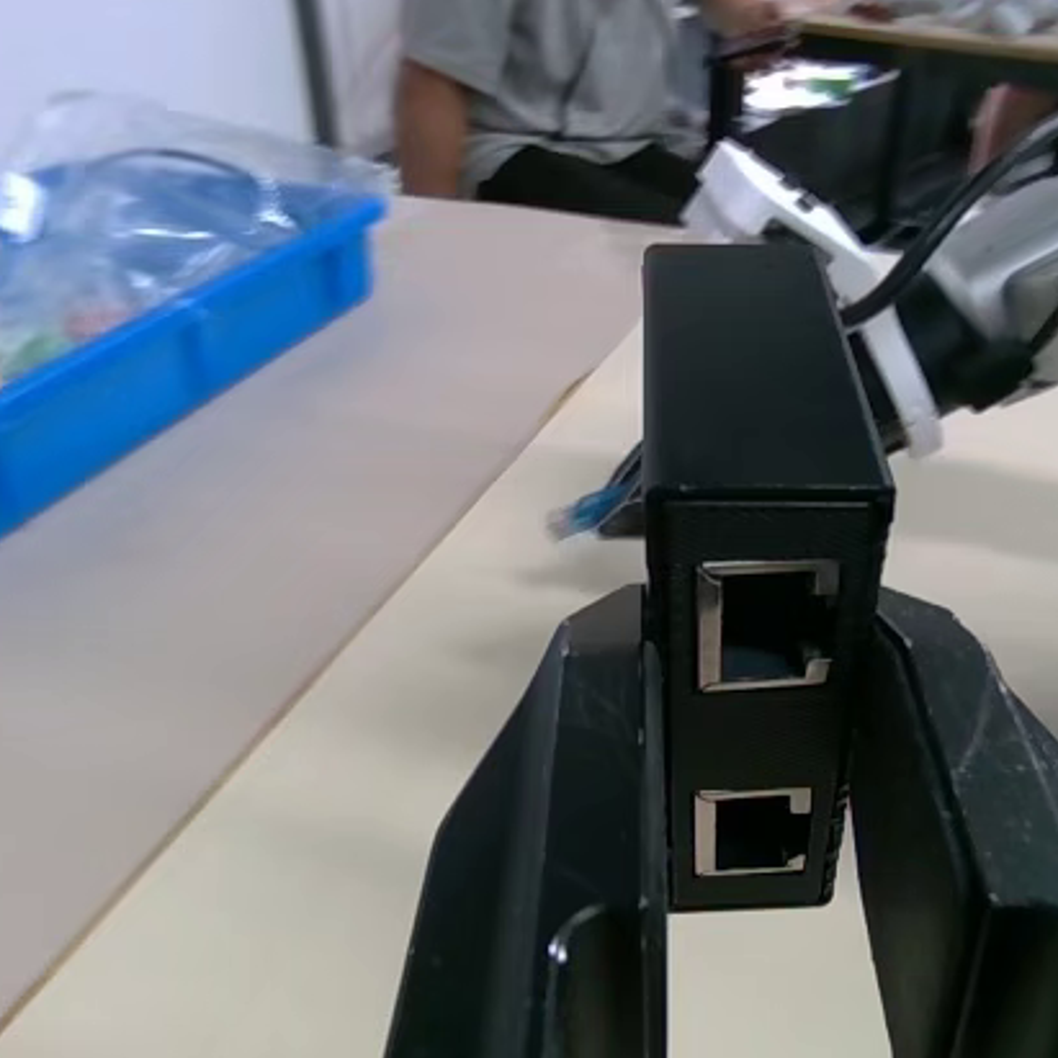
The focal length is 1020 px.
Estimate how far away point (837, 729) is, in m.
0.09
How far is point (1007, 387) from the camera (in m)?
0.33
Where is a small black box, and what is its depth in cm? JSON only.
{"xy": [768, 480], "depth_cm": 7.7}
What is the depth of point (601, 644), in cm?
8.4
